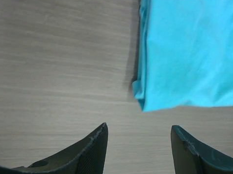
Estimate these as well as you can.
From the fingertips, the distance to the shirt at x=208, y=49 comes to 219mm.
